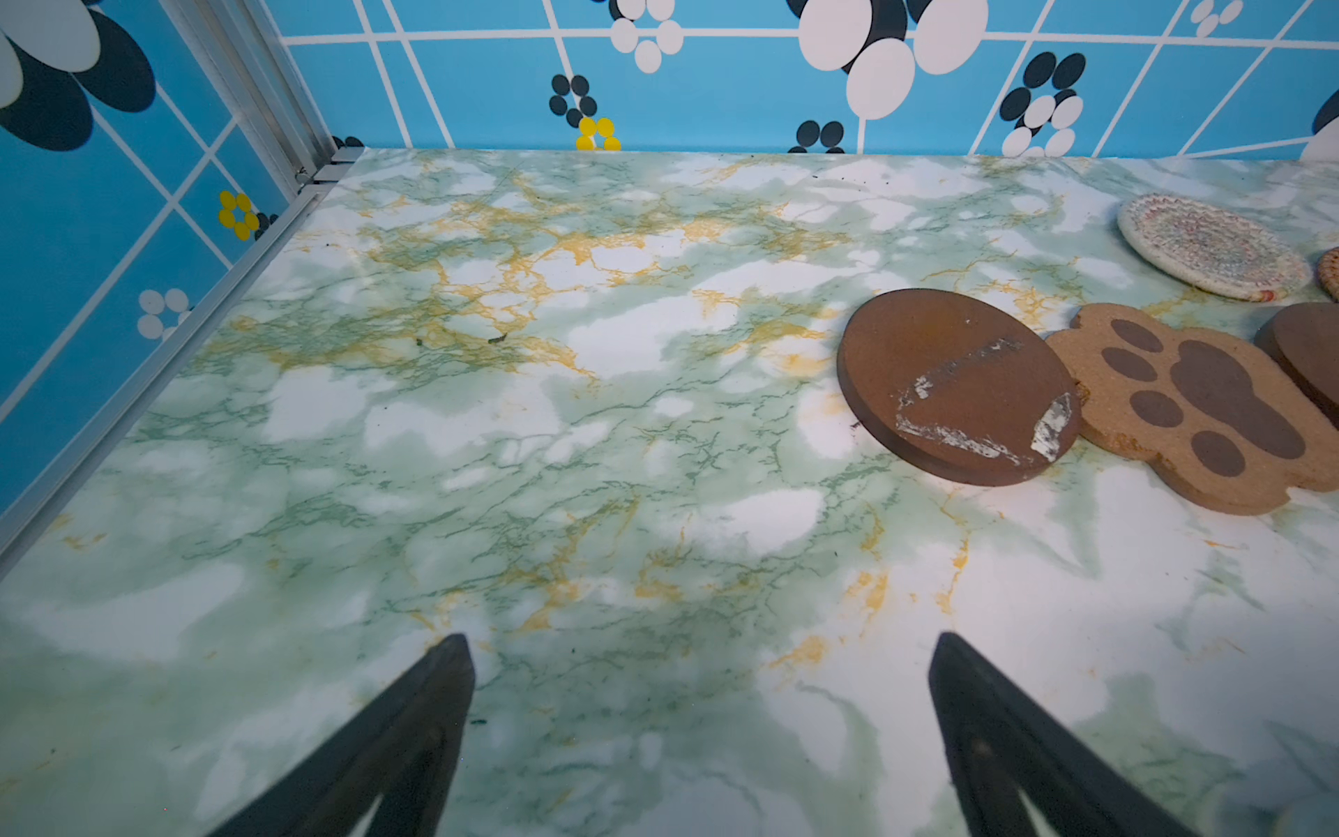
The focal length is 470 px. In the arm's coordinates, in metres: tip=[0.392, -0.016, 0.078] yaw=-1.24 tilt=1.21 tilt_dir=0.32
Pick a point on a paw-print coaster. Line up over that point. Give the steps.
Paw-print coaster: pixel (1192, 405)
Spot straight below the gripper: (683, 726)
Offset right in the picture: about 0.243 m
Offset up in the picture: about 0.120 m
Picture right, in the arm's axes = (cos(yaw), sin(yaw)) = (cos(-1.24), sin(-1.24)) = (0.325, -0.946)
Picture up, in the arm's axes = (-sin(yaw), cos(yaw)) = (0.946, 0.325)
Move = offset right * picture right + offset up * picture up = 0.243 * (0.325, -0.946) + 0.120 * (0.946, 0.325) = (0.192, -0.191) m
New position = tip + move = (0.392, -0.016) + (0.192, -0.191) = (0.584, -0.207) m
Length of the move = sqrt(0.192^2 + (-0.191)^2) = 0.271 m
Lined up before moving (within 0.02 m)? 0.271 >= 0.02, so no
